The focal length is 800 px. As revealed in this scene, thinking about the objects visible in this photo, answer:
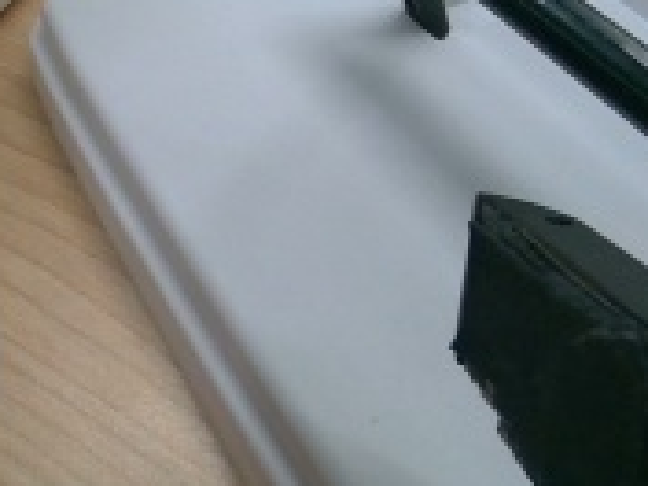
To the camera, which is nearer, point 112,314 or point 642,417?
point 642,417

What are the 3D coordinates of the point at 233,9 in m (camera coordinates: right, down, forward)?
(-0.023, -0.059, 0.201)

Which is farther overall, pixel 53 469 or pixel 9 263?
pixel 9 263

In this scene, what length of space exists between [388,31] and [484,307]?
11.6 cm

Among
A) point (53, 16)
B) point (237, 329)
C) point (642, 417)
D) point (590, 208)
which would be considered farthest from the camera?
point (53, 16)

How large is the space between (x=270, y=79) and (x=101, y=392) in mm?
81

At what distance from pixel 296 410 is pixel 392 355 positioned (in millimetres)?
20

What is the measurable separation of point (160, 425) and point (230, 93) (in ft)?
0.249

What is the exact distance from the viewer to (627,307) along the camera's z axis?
0.266 ft

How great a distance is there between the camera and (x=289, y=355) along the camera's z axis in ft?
0.482

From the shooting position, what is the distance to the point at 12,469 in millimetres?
155

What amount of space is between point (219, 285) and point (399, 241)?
0.037 meters

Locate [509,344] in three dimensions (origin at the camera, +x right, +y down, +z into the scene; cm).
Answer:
(2.0, 1.1, 9.5)

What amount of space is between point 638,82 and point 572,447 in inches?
2.92

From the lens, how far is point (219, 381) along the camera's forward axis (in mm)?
155

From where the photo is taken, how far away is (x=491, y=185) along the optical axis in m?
0.174

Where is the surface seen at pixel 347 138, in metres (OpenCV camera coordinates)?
(0.004, -0.023, 0.178)

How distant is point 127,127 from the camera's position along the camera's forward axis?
17.5 centimetres

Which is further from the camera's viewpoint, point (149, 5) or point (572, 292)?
point (149, 5)

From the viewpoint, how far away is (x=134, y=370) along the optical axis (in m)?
0.171

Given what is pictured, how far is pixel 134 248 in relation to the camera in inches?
6.76

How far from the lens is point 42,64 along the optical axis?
0.651ft

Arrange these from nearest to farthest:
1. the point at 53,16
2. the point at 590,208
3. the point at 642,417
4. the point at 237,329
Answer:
the point at 642,417
the point at 237,329
the point at 590,208
the point at 53,16
